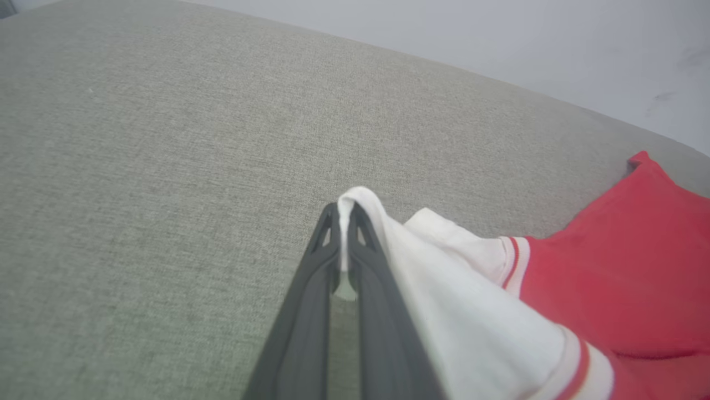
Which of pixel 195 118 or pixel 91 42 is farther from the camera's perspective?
pixel 91 42

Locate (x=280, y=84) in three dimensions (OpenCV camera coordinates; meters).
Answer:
(-0.065, -0.092, 0.233)

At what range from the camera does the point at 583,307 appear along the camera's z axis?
0.150 m

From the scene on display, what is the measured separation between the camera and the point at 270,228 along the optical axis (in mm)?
145

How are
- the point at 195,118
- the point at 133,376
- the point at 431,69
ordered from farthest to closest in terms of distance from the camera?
the point at 431,69 → the point at 195,118 → the point at 133,376

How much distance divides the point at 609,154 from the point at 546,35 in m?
0.373

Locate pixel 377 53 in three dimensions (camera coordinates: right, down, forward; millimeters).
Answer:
(28, -175, 340)

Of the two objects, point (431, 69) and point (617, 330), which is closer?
point (617, 330)

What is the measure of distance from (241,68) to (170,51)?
6.7cm

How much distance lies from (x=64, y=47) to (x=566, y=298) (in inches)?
16.45

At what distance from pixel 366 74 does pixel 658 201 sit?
30.1cm

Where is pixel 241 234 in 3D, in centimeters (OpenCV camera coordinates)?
(-5.9, 2.2, 14.0)

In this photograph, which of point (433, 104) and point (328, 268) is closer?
point (328, 268)

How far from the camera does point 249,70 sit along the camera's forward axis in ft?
0.778

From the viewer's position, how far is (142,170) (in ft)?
0.489

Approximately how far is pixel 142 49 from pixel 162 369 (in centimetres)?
25.9

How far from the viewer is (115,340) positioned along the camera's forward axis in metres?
0.104

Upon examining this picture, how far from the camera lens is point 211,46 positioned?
255 mm

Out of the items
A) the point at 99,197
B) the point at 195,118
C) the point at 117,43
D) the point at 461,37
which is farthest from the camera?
the point at 461,37

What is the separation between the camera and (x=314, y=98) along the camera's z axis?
0.230 meters

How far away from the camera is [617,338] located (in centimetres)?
14.2

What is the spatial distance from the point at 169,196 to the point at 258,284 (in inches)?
2.73

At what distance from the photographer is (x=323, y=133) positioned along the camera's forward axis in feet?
0.660
